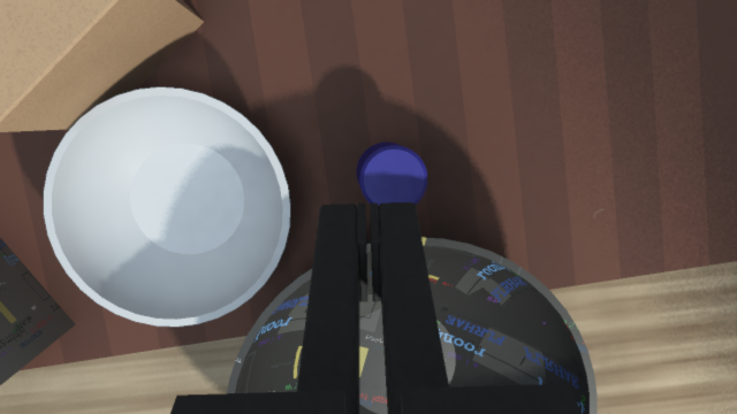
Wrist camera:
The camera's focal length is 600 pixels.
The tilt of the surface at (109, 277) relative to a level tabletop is 69 degrees.
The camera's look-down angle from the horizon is 81 degrees.
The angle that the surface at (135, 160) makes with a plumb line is 54 degrees.
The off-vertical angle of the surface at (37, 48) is 90 degrees.
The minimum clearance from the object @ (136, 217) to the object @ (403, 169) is 1.1 inches.
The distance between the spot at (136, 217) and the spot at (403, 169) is 4.8 inches.
